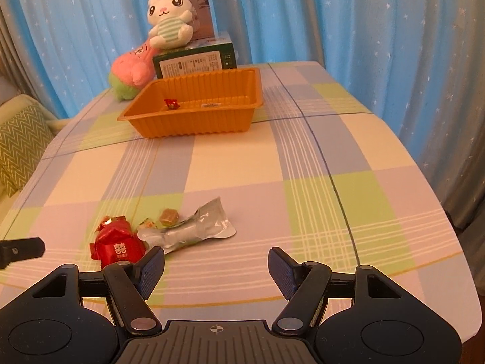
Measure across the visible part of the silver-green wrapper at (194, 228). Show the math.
Real size ≈ 10.2 cm
Endpoints: (149, 247), (226, 216)
Size in the image = √((226 − 149)² + (247 − 216)²) = 83 px
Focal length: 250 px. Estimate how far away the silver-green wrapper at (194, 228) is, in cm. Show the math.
Depth = focal length × real size / size in the image = 250 × 10.2 / 83 = 30.7 cm
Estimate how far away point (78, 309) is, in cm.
5.8
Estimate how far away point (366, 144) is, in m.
0.38
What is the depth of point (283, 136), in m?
0.43
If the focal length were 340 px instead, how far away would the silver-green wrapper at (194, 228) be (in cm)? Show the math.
Depth = focal length × real size / size in the image = 340 × 10.2 / 83 = 41.8 cm
